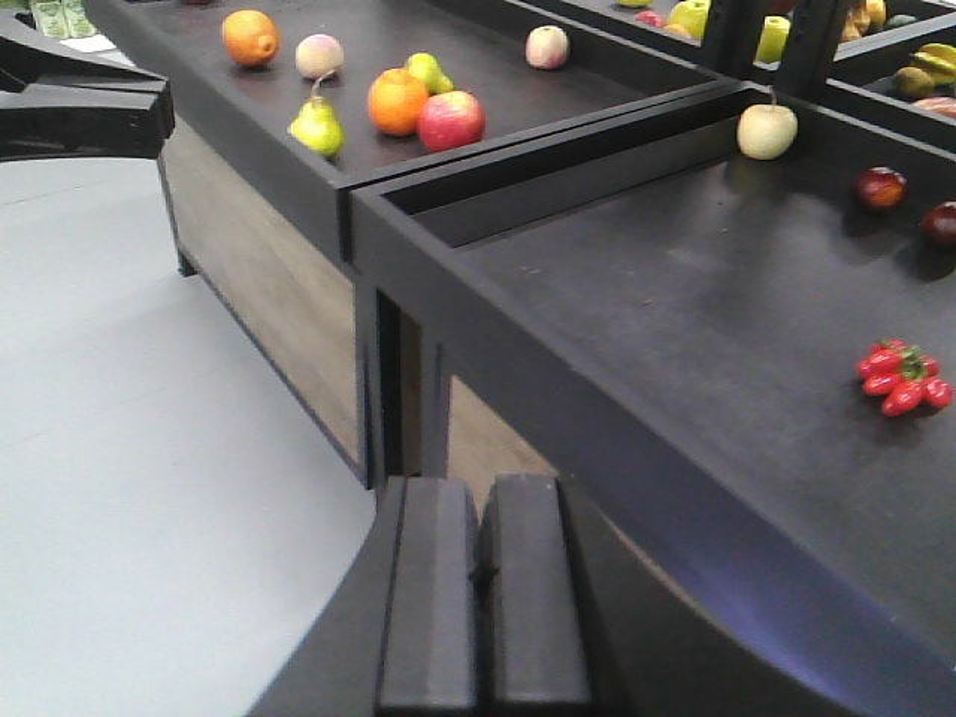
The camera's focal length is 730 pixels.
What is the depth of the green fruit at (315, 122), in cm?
94.9
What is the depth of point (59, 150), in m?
0.309
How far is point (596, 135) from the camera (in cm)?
98.7
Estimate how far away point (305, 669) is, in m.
0.077
